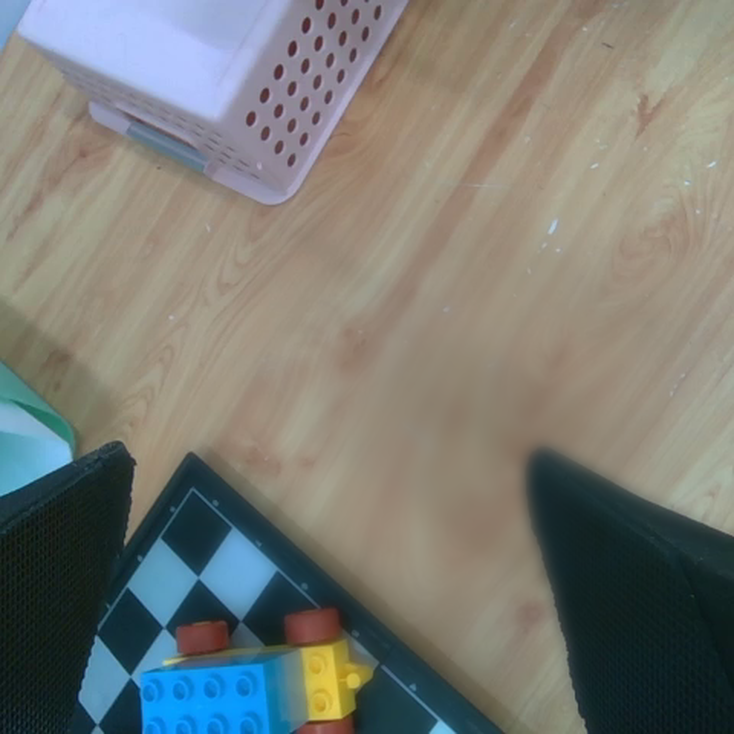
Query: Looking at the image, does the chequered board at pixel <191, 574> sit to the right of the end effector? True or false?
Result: False.
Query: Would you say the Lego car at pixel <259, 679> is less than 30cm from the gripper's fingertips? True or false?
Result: True.
